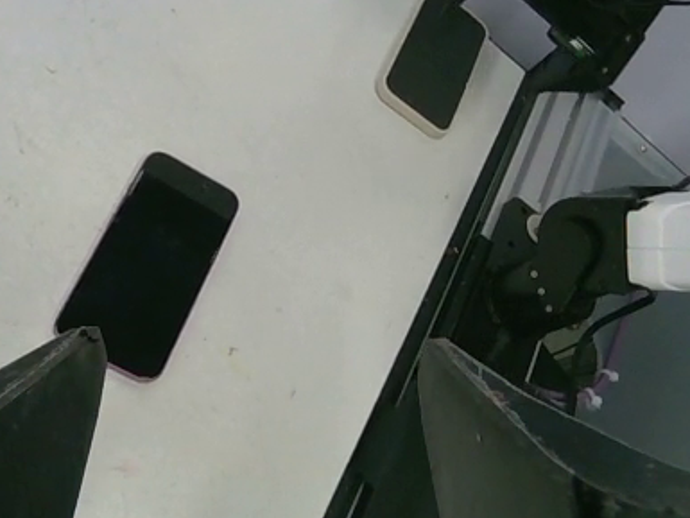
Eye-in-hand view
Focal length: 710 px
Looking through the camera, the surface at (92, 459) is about 388 mm away.
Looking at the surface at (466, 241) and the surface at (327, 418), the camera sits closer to the surface at (327, 418).
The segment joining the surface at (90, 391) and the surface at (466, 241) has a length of 477 mm.
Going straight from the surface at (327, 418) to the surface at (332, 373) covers 31 mm.
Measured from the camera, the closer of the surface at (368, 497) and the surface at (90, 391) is the surface at (90, 391).
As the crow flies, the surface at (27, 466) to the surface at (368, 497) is 391 mm.
